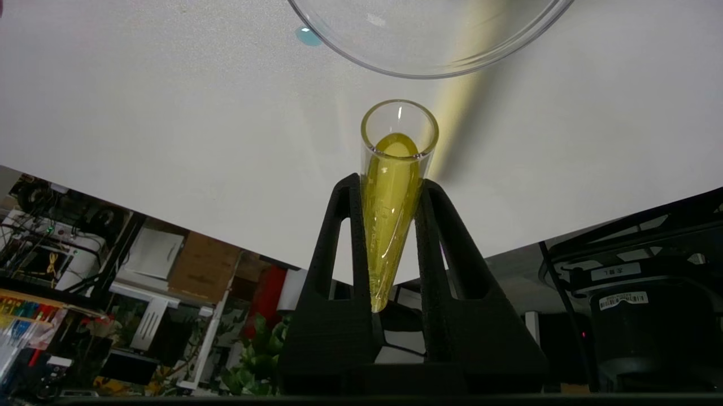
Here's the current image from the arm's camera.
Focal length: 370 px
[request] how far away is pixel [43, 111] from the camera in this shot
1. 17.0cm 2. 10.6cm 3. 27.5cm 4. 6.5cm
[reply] 3.
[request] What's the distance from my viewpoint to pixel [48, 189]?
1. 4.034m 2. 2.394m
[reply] 2.
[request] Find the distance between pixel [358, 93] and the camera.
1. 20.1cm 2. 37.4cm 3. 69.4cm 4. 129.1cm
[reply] 1.
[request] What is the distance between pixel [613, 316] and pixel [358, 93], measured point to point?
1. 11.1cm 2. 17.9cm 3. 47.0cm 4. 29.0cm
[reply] 4.
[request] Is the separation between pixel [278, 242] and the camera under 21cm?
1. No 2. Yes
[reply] 1.
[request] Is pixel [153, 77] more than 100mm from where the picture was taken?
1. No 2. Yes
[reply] 2.
